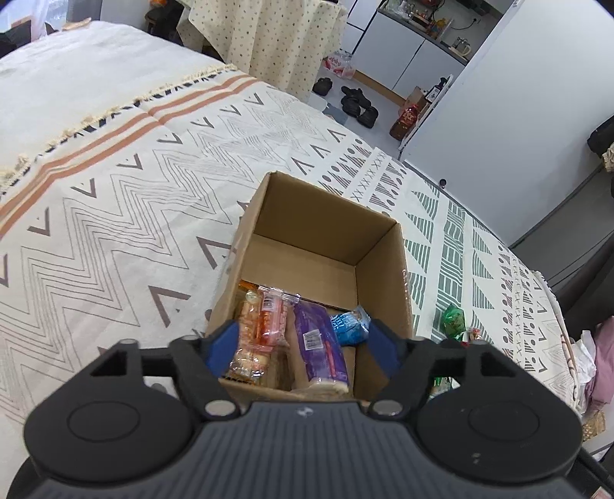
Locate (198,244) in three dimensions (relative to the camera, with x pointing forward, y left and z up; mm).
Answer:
(309, 121, 12)

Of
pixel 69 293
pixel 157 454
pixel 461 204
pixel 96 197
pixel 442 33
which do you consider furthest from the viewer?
pixel 442 33

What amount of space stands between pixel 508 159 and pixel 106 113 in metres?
1.751

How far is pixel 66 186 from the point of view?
27.1 centimetres

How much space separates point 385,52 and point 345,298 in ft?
8.623

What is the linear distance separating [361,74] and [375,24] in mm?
538

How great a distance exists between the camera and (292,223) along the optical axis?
0.324m

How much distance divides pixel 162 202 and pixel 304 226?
0.593 feet

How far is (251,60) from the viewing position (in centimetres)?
69.1

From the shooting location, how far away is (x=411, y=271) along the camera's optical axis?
1.388 ft

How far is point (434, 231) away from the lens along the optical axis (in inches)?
20.71

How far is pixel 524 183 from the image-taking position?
1.247m

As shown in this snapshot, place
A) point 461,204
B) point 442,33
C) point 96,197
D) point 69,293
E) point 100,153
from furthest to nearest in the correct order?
1. point 442,33
2. point 461,204
3. point 100,153
4. point 96,197
5. point 69,293

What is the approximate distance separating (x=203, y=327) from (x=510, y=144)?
167.5 centimetres

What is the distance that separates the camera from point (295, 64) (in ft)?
2.385

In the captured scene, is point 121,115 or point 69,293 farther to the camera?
point 121,115

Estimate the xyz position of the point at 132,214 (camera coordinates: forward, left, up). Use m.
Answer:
(0.296, 0.207, 0.049)

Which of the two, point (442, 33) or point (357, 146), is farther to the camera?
point (442, 33)

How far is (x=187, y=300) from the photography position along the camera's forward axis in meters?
0.269

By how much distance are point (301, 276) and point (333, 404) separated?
0.890 ft

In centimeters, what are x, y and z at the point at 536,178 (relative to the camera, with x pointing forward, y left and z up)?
(118.4, -133.1, 44.1)

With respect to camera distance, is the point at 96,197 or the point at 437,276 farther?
the point at 437,276

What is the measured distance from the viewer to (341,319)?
0.286m
